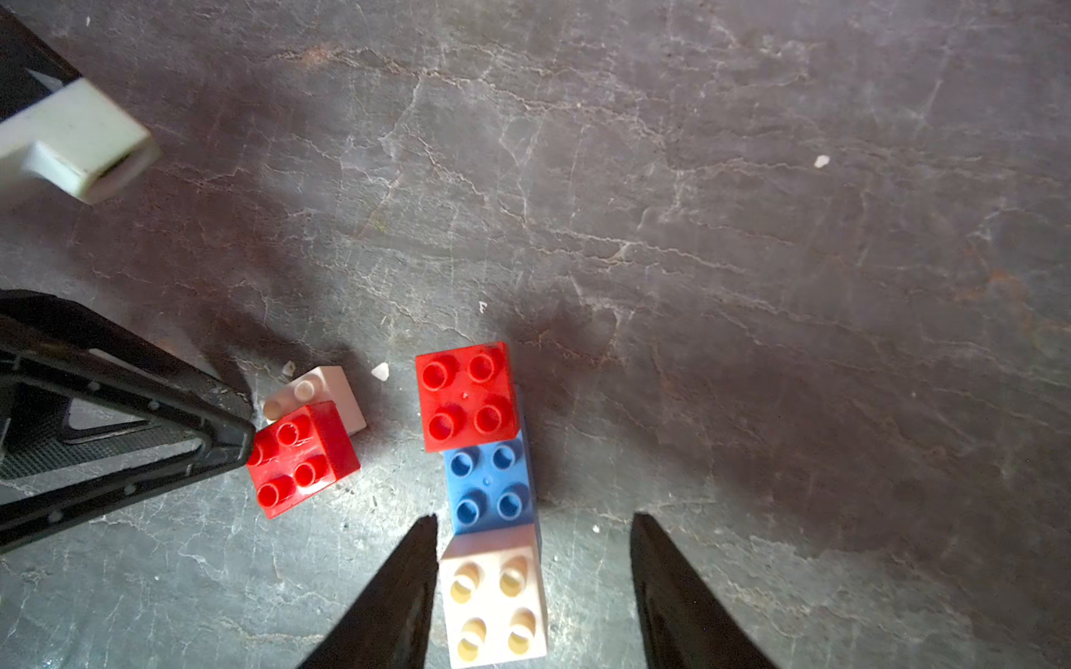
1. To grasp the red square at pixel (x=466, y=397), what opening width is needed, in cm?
3.3 cm
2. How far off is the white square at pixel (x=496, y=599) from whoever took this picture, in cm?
12.1 cm
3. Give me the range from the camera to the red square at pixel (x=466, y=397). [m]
0.128 m
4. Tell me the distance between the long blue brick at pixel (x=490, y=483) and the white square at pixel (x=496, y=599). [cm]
3.5 cm
